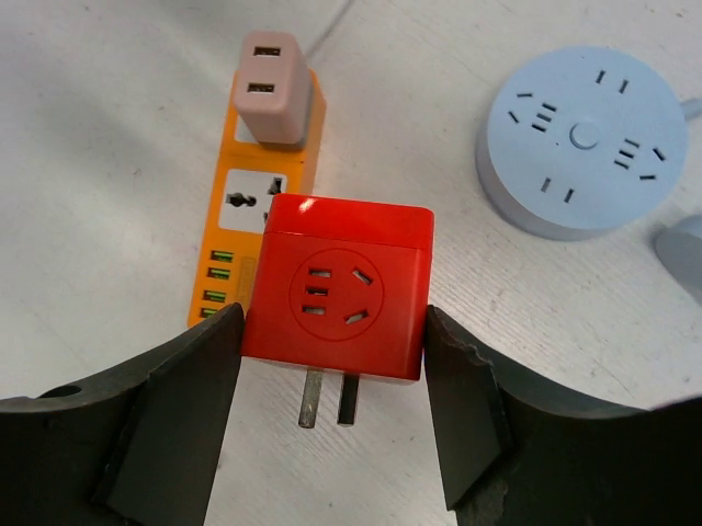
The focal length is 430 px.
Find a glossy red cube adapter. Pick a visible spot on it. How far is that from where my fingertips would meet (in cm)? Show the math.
Where the fingertips would meet: pixel (333, 317), depth ~ 14.9 cm
Glossy red cube adapter: pixel (342, 282), depth ~ 14.0 cm
Ahead = object depth - fingertip depth = 14.0 - 14.9 = -0.9 cm
Right of the fingertips ~ 0.4 cm
Down from the fingertips ~ -1.2 cm
Distance = sqrt(ahead**2 + right**2 + down**2) = sqrt((-0.9)**2 + 0.4**2 + (-1.2)**2) = 1.6 cm
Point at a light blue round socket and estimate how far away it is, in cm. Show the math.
Location: (581, 150)
Edges: (539, 57), (619, 226)
Size in the image = sqrt((619 - 539)**2 + (226 - 57)**2) = 187 px
Physical size ~ 9.9 cm
Depth = focal length * physical size / size in the image = 430 * 9.9 / 187 = 22.8 cm
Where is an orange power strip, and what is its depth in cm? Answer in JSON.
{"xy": [255, 172], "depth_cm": 23.3}
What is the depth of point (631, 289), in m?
0.237
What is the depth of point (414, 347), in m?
0.134
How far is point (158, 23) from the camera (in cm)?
28.6
